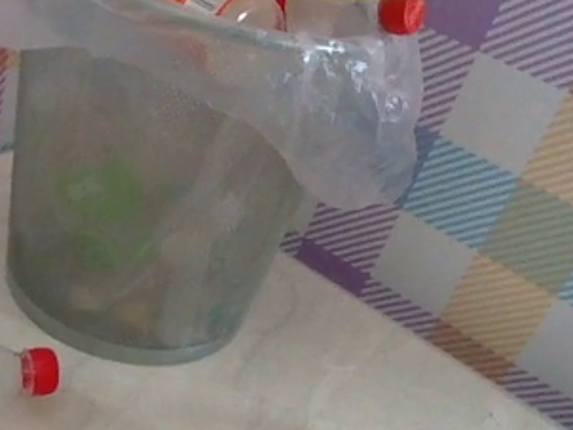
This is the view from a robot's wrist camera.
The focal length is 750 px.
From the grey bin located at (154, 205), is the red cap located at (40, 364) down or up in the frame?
down
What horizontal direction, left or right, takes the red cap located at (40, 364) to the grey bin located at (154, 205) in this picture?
right
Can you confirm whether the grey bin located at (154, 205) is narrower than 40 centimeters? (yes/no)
yes
